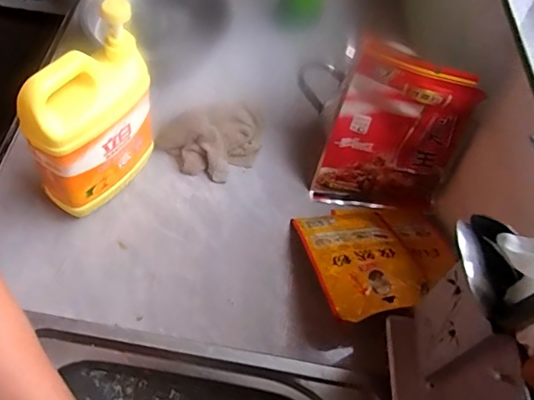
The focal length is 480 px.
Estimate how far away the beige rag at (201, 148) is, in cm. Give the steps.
Opposite edges: (155, 143), (260, 143)
True size ≈ 14.7 cm
Size in the image = 260 − 155 = 105 px
Depth = focal length × true size ÷ size in the image = 480 × 14.7 ÷ 105 = 67.2 cm
